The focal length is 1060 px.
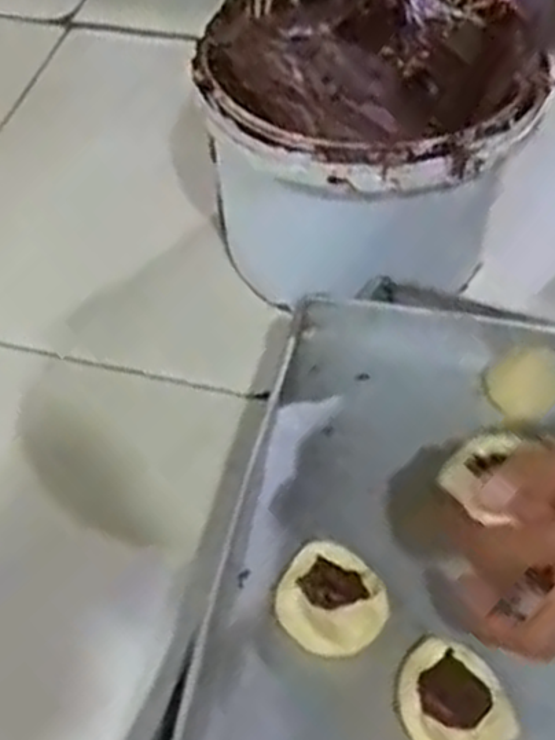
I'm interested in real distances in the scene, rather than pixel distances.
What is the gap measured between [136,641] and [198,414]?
13.8 centimetres

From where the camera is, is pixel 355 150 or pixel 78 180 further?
pixel 78 180

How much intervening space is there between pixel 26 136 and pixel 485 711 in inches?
24.22

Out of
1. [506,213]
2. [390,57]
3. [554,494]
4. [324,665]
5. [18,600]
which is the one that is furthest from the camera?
[506,213]

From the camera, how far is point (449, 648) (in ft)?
1.721

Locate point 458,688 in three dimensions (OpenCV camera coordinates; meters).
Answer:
(0.085, 0.150, 0.512)

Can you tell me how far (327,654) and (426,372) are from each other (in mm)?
186

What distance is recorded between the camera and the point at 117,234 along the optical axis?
2.734 ft

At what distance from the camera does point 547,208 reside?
0.824 m

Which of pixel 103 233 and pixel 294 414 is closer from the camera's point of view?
pixel 294 414

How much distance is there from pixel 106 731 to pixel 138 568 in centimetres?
9.2

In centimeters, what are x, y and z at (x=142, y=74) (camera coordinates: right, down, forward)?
(-11.4, -24.7, 87.9)

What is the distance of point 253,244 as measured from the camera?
746mm

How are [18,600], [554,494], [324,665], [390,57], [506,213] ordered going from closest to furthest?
[554,494] → [324,665] → [18,600] → [390,57] → [506,213]

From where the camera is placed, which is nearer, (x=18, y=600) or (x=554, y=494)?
(x=554, y=494)

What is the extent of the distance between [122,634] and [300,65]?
1.266 feet

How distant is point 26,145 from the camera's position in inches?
35.08

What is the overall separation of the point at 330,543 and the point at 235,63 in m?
0.329

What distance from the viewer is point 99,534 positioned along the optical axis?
24.90 inches

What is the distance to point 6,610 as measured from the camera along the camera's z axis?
24.20 inches

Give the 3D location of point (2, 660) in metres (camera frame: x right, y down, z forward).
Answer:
(-0.159, 0.168, 0.603)

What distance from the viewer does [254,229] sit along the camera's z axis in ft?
2.454

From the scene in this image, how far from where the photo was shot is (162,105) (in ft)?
2.834
